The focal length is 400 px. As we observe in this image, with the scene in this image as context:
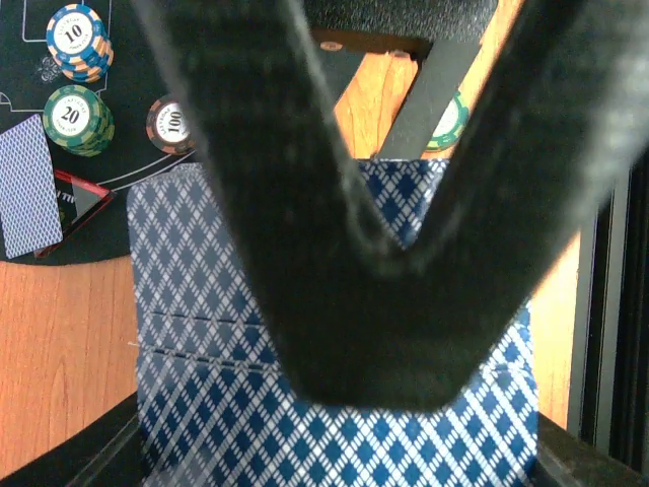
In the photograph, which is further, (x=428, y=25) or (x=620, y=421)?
(x=620, y=421)

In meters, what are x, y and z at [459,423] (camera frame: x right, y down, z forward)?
(0.021, 0.027, 0.059)

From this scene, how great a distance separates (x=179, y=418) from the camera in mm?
63

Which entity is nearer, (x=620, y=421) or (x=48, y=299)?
(x=620, y=421)

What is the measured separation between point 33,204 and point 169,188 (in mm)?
260

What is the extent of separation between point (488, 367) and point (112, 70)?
30.3cm

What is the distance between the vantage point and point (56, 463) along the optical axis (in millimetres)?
52

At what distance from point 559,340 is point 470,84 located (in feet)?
0.531

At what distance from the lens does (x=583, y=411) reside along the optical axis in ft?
0.805

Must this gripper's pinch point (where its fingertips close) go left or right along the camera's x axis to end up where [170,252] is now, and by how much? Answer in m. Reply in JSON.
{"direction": "left", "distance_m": 0.024}

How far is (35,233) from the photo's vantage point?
0.261 metres

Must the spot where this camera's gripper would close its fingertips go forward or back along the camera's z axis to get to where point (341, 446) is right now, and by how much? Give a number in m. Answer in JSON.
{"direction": "back", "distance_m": 0.037}

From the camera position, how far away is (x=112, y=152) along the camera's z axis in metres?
0.268

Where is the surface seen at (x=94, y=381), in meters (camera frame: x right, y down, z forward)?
(-0.153, 0.093, 0.266)

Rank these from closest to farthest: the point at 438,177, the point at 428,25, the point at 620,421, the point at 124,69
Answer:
the point at 438,177 → the point at 428,25 → the point at 620,421 → the point at 124,69

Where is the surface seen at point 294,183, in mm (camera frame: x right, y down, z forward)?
(-3, -7, 45)

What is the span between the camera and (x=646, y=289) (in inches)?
9.13

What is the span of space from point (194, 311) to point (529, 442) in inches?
2.18

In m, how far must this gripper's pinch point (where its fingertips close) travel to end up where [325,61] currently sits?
0.218

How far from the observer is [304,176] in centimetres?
4.5

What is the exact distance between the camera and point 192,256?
6.1 cm

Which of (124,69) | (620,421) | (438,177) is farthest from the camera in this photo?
(124,69)

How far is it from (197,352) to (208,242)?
17 mm

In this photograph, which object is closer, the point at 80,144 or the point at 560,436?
the point at 560,436

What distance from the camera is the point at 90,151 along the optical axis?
0.263m

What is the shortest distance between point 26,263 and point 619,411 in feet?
1.309

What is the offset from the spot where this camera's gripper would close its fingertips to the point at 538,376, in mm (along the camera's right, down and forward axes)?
(127, 43, 136)
